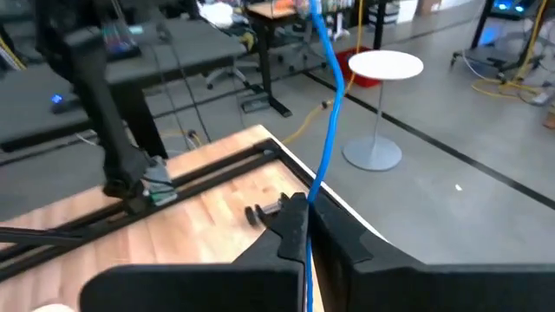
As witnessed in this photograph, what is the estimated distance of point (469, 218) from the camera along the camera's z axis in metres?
1.509

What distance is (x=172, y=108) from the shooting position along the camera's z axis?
8.768ft

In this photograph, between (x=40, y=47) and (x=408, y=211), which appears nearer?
(x=40, y=47)

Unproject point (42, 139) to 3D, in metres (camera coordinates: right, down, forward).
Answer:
(-0.641, -0.045, 0.736)

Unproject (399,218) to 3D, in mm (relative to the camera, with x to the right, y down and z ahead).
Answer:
(643, 342, 1542)

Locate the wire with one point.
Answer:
[328,103]

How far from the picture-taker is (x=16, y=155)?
2207 mm

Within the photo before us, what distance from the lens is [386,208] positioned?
1.606 meters

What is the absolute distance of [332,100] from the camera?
259.5cm

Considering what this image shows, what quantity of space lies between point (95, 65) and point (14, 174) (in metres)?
2.320

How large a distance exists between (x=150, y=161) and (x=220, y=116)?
1814 millimetres

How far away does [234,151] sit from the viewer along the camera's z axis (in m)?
0.802

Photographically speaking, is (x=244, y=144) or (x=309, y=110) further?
(x=309, y=110)

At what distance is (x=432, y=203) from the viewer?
1608mm

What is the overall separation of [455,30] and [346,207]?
4322 millimetres

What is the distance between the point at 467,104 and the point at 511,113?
0.312 meters

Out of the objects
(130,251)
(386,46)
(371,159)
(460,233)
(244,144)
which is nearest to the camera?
(130,251)

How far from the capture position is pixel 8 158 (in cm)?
218.3
